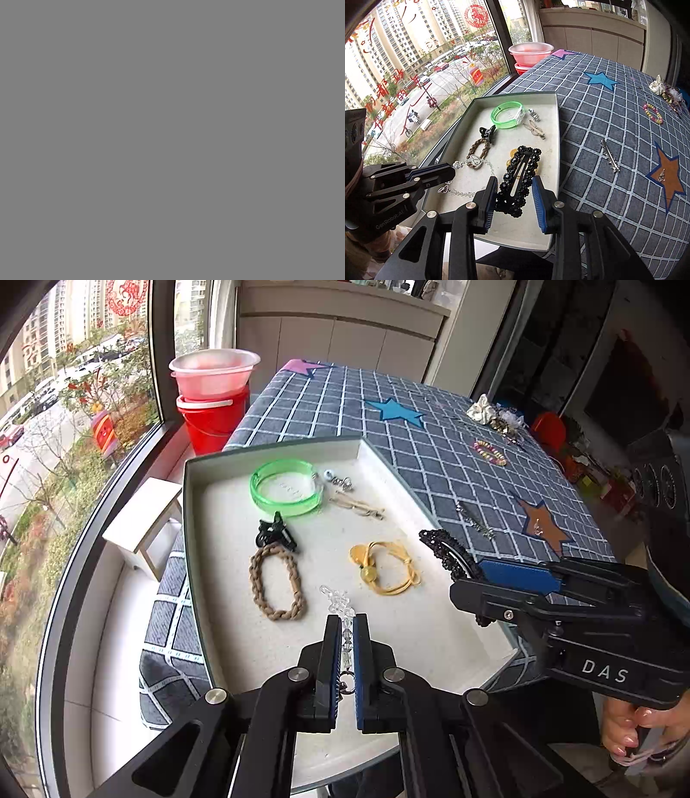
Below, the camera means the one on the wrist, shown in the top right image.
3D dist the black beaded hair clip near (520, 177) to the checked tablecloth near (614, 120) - 25 centimetres
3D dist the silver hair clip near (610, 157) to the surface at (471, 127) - 30 centimetres
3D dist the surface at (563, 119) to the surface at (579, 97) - 9 centimetres
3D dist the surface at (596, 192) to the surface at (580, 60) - 53 centimetres
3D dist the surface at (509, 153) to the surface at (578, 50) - 151 centimetres
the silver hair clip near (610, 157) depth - 18 centimetres
